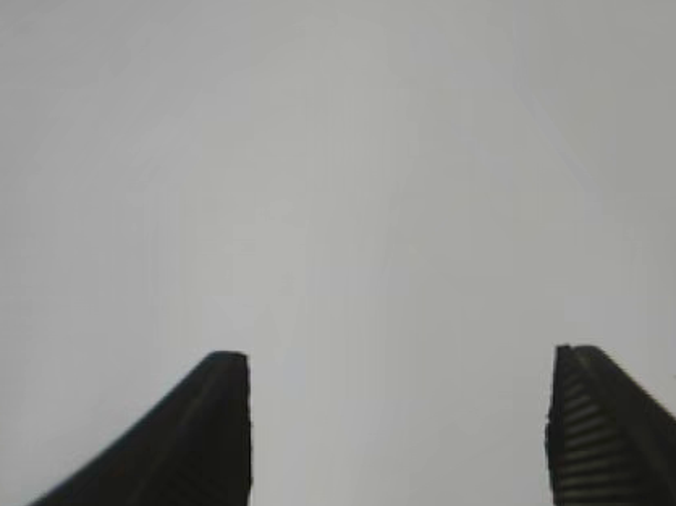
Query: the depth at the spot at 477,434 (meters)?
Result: I'd estimate 0.313 m.
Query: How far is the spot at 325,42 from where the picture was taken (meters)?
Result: I'd estimate 0.449 m.
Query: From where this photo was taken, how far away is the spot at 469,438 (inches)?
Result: 12.3 in, roughly.
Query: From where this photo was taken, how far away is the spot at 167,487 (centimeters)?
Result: It's about 8.5 cm away.
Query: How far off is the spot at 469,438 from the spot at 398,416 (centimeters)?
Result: The distance is about 3.0 cm.
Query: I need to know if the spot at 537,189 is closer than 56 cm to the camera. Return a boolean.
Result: true
